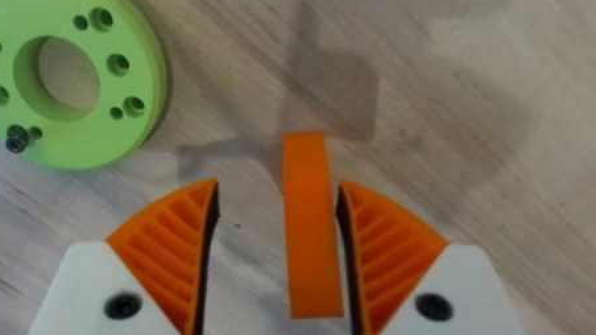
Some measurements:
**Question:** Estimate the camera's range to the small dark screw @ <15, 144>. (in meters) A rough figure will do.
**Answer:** about 0.21 m

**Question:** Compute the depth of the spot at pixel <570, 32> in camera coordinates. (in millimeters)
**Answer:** about 229 mm

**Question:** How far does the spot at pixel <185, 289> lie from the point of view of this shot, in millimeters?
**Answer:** about 151 mm

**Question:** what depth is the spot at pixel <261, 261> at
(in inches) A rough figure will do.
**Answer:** about 11 in

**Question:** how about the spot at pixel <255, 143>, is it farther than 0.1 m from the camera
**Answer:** yep

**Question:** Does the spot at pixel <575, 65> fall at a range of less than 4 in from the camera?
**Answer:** nope

